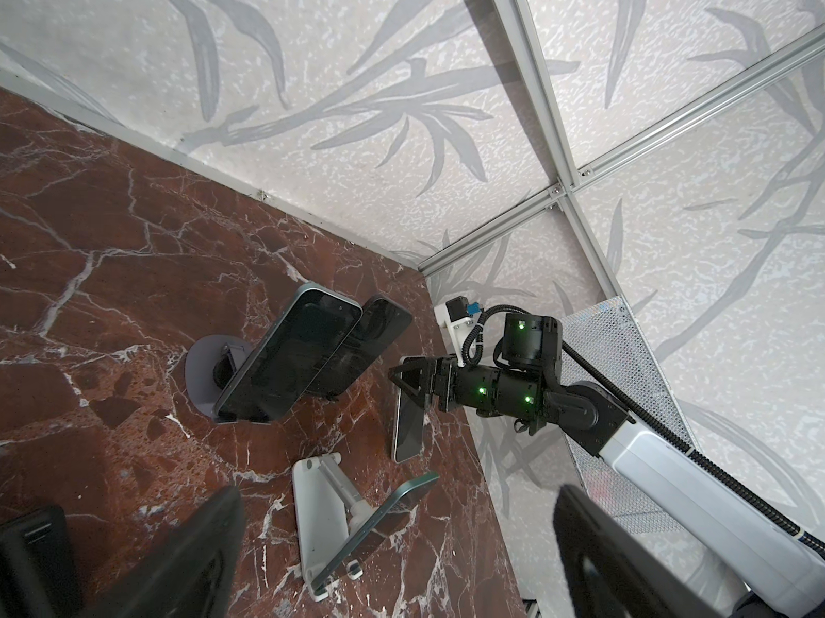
To set a cup down as far from the grey stand at (207, 350) as possible, which side of the image should it go on, right or left?
a. right
b. left
Answer: a. right
Which half, bottom or top, does the phone at (265, 387) occupy after the frame is given a three-quarter turn clockwise?
a. bottom
b. top
Answer: a. bottom
If one arm comes in from the left edge of the photo and another from the right, which arm is nearer to the grey stand at (207, 350), left or right?
a. left
b. right
Answer: a. left
To set a sponge in the opposite half of the image from the phone at (265, 387), should the robot put it in the left or right half?
a. right
b. left
Answer: a. right
